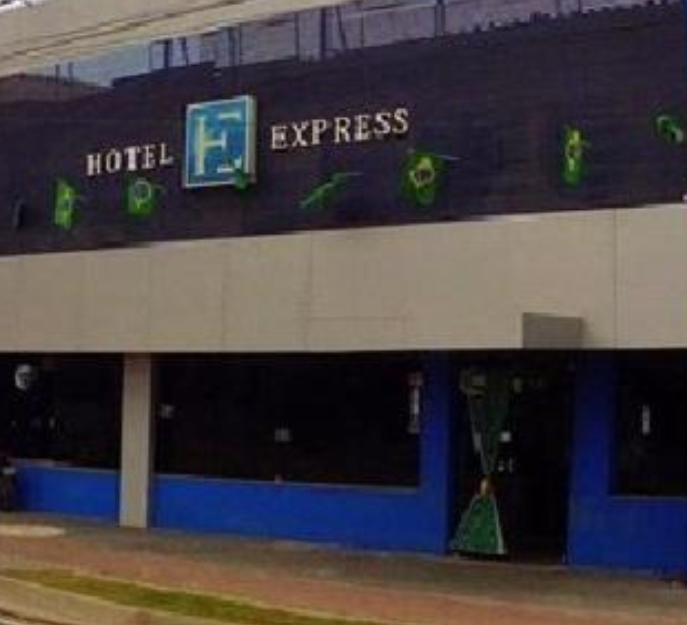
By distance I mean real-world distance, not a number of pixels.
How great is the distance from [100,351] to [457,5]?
659 cm

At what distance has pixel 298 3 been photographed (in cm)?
1788

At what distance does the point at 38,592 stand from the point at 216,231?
21.3ft

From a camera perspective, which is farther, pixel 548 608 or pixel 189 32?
pixel 189 32

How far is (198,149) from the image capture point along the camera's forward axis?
61.1 ft

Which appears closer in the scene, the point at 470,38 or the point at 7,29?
the point at 470,38

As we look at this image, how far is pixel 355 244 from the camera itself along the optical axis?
16.9 metres

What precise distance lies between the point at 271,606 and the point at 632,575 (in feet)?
14.0

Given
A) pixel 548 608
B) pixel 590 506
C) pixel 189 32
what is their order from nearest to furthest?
pixel 548 608, pixel 590 506, pixel 189 32

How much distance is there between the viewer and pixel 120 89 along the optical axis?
65.1 ft

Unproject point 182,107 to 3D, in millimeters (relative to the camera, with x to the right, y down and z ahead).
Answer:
(-2055, -2616, 19125)

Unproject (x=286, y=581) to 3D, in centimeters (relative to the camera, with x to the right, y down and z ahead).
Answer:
(-55, 261, 1434)

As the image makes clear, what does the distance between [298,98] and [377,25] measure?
1358 millimetres

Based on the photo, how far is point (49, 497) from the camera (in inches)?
835

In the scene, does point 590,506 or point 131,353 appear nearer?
point 590,506

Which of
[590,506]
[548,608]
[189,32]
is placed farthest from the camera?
[189,32]

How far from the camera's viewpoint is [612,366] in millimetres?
15827

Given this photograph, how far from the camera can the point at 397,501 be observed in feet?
56.2

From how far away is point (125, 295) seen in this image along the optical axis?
760 inches

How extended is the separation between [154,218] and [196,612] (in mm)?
8266

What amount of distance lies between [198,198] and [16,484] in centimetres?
554

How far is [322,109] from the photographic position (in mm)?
17614

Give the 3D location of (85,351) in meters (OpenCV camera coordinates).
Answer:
(-3.44, 0.52, 19.77)
